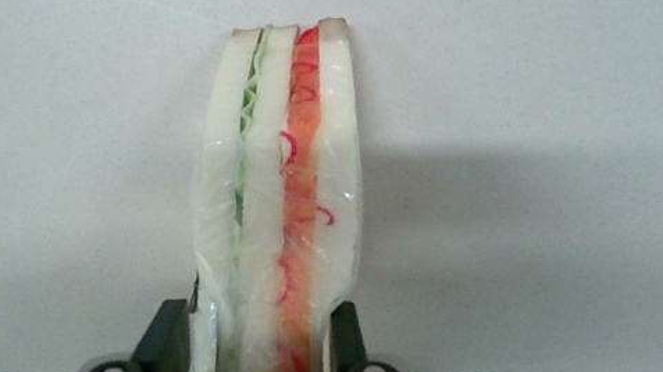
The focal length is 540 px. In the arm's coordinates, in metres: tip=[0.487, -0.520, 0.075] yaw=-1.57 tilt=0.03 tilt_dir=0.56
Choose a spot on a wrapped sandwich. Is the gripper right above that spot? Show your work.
Wrapped sandwich: pixel (285, 189)
Going straight down, the gripper lands at: (261, 326)
Gap right in the image: about 0.009 m
Gap up in the image: about 0.045 m
Image right, in the arm's axes = (cos(yaw), sin(yaw)) = (cos(-1.57), sin(-1.57)) = (0.001, -1.000)
Image up, in the arm's axes = (-sin(yaw), cos(yaw)) = (1.000, 0.001)
Move = gap right * image right + gap up * image up = 0.009 * (0.001, -1.000) + 0.045 * (1.000, 0.001) = (0.045, -0.009) m
Target = tip + move = (0.487, -0.520) + (0.045, -0.009) = (0.532, -0.529) m
Length of the move = sqrt(0.045^2 + (-0.009)^2) = 0.046 m
Lined up (within 0.02 m)? 0.046 >= 0.02, so no
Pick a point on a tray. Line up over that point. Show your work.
Tray: pixel (546, 22)
Going straight down, the gripper lands at: (261, 326)
Gap right in the image: about 0.107 m
Gap up in the image: about 0.095 m
Image right, in the arm's axes = (cos(yaw), sin(yaw)) = (cos(-1.57), sin(-1.57)) = (0.001, -1.000)
Image up, in the arm's axes = (-sin(yaw), cos(yaw)) = (1.000, 0.001)
Move = gap right * image right + gap up * image up = 0.107 * (0.001, -1.000) + 0.095 * (1.000, 0.001) = (0.095, -0.107) m
Target = tip + move = (0.487, -0.520) + (0.095, -0.107) = (0.582, -0.627) m
Length of the move = sqrt(0.095^2 + (-0.107)^2) = 0.143 m
Lined up already (within 0.02 m)? 0.143 >= 0.02, so no
